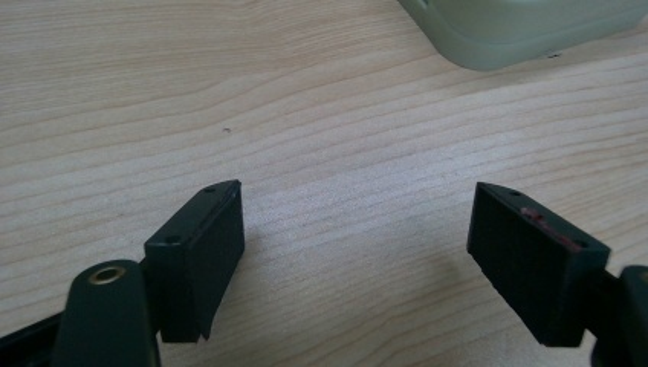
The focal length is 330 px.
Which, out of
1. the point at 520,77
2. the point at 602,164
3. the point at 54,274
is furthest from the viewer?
the point at 520,77

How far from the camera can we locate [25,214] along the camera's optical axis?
108 millimetres

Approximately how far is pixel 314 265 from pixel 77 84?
12.1cm

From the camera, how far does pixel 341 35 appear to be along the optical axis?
15.6 centimetres

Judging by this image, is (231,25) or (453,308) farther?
(231,25)

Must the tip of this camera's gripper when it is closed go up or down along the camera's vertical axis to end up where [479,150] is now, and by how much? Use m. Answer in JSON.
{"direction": "up", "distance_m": 0.021}

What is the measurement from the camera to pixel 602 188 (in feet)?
0.410

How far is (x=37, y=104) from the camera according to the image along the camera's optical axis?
12.8 centimetres

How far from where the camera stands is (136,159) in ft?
0.392

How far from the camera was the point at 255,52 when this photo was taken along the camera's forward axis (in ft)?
0.486

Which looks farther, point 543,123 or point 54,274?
point 543,123

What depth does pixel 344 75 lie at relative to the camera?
0.145 meters

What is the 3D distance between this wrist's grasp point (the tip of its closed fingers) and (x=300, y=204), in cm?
1.8

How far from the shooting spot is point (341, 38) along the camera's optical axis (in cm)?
15.5

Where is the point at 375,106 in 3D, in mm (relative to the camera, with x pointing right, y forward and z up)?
(21, 137, 32)

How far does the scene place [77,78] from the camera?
0.444 ft

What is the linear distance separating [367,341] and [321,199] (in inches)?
1.86

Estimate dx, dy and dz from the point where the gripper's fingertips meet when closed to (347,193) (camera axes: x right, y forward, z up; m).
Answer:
(-0.001, 0.005, 0.004)

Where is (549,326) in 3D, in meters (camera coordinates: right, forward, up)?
(0.047, 0.068, -0.030)

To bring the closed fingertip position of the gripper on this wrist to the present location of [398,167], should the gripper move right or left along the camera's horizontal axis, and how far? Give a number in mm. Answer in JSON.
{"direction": "right", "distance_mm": 18}

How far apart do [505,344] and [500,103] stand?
0.096 meters

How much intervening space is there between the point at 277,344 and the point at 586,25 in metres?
0.187

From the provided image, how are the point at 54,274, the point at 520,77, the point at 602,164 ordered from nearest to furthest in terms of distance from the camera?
the point at 54,274 → the point at 602,164 → the point at 520,77

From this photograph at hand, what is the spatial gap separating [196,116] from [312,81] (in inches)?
1.96

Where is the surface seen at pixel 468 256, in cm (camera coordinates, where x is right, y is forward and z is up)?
(4.8, 11.0, -2.4)

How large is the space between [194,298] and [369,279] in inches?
2.21

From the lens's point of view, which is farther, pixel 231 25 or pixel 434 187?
pixel 231 25
